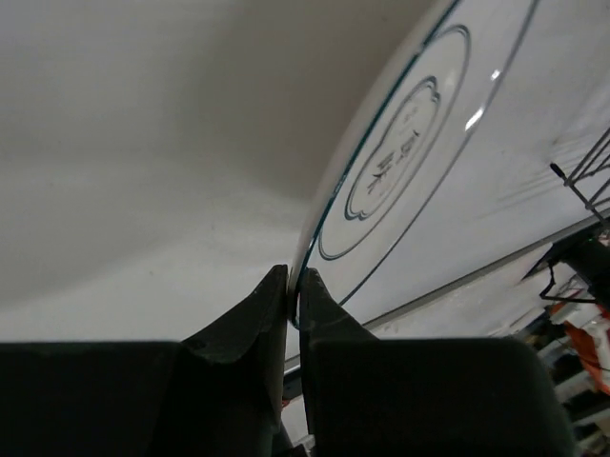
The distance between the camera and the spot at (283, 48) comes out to 132 millimetres.
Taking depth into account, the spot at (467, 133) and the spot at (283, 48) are 152 millimetres apart.
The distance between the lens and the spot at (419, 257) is 353 millimetres.
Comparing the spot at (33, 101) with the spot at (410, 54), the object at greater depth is the spot at (410, 54).
